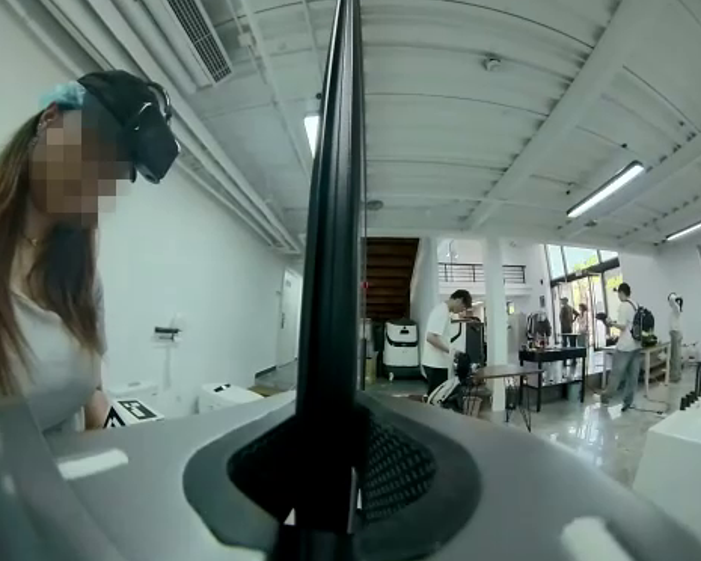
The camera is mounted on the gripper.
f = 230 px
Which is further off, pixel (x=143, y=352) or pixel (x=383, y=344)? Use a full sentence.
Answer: Seen from the camera, of pixel (x=143, y=352) and pixel (x=383, y=344) the further one is pixel (x=383, y=344).
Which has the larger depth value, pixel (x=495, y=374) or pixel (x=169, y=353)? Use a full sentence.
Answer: Between pixel (x=169, y=353) and pixel (x=495, y=374), the one that lies farther from the camera is pixel (x=495, y=374).
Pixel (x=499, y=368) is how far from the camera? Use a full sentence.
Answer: Pixel (x=499, y=368) is at a depth of 229 cm.
